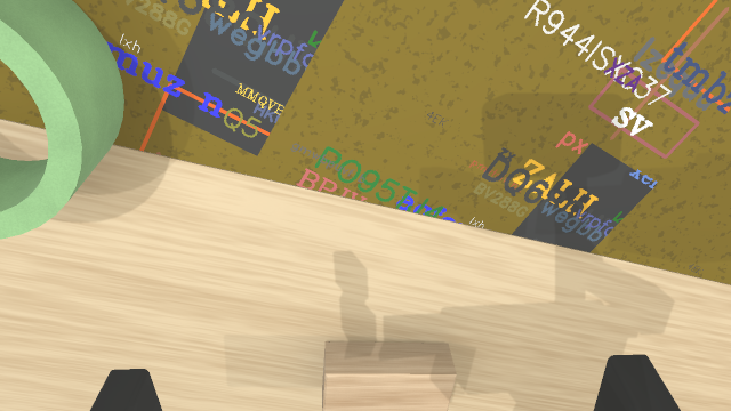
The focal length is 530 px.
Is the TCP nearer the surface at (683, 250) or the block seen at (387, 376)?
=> the block seen at (387, 376)
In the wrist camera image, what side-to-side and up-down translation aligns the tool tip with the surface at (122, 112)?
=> left: 11.0 centimeters, then up: 2.1 centimeters
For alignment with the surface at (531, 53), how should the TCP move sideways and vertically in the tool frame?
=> right: 7.1 centimeters, then up: 4.3 centimeters
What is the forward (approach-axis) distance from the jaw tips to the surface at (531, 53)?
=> 14.8 centimeters
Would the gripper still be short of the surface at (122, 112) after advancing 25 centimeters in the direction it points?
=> no
